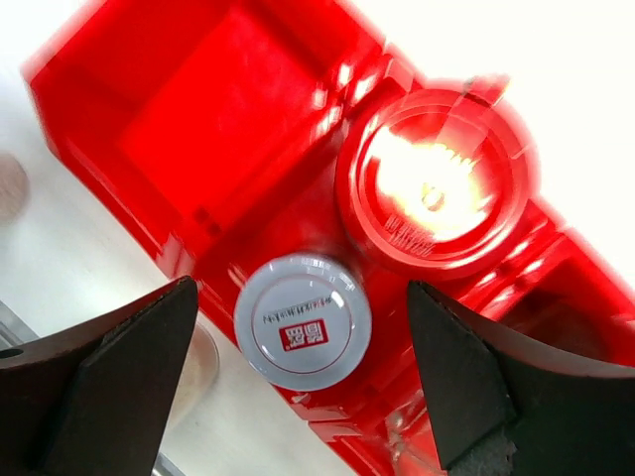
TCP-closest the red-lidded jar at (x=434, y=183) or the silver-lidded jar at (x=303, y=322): The silver-lidded jar.
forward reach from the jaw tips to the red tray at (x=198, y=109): 0.154 metres.
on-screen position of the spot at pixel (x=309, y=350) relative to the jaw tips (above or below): Below.
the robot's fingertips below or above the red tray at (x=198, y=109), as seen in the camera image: Below.
